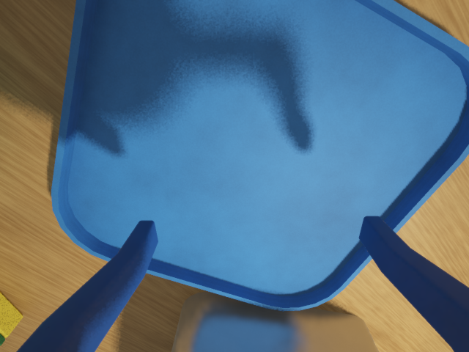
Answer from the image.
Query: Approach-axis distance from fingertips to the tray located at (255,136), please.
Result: It's 0.05 metres.
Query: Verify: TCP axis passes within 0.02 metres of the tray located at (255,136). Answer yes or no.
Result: no
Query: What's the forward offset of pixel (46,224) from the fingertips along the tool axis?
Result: 0.05 metres or so.
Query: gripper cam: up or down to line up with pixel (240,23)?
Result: The answer is up.
